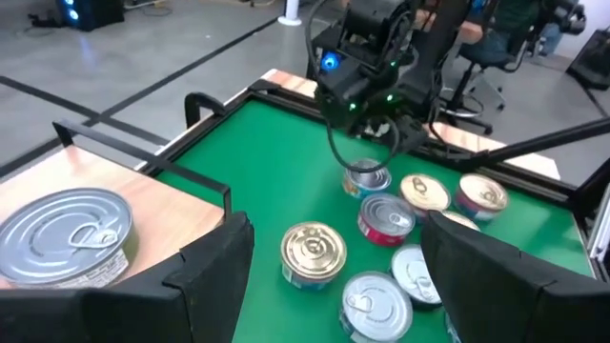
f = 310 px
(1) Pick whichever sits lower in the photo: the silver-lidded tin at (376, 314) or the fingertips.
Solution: the silver-lidded tin at (376, 314)
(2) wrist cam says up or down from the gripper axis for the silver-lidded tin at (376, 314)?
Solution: down
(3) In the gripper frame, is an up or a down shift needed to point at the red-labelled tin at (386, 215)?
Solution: down
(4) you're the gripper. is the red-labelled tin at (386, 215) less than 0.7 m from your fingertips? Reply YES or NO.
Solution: YES
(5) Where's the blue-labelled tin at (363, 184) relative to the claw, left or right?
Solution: right
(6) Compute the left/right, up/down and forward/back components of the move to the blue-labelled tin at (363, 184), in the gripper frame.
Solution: right: 0.085 m; down: 0.145 m; forward: 0.405 m
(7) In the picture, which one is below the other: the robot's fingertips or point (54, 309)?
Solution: point (54, 309)
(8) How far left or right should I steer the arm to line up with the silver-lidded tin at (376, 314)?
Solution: right: 0.071 m
